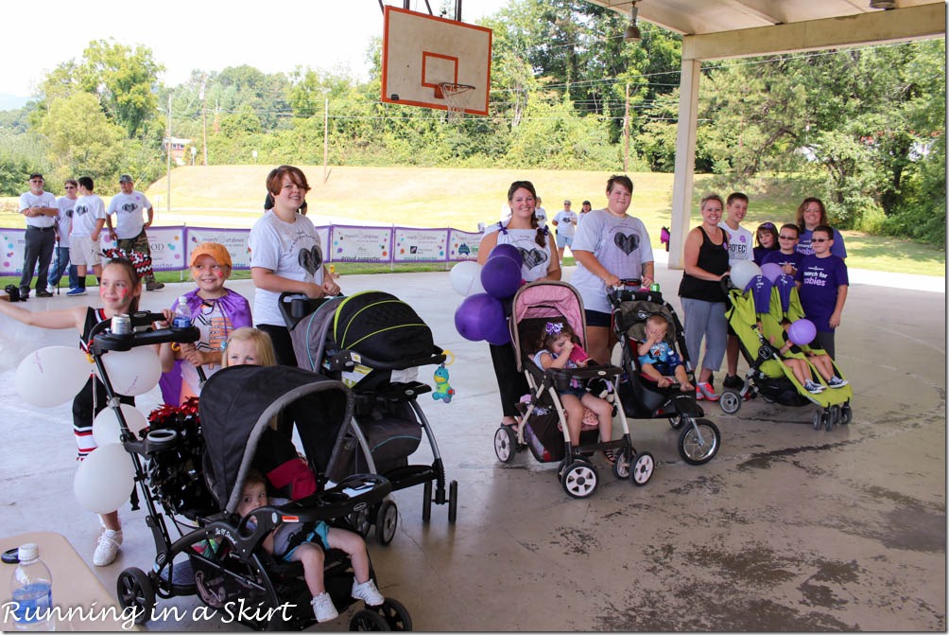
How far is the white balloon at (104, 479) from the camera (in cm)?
254.1
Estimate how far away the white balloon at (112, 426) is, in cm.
270.3
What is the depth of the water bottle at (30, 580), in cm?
165.7
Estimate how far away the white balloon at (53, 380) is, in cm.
264.6
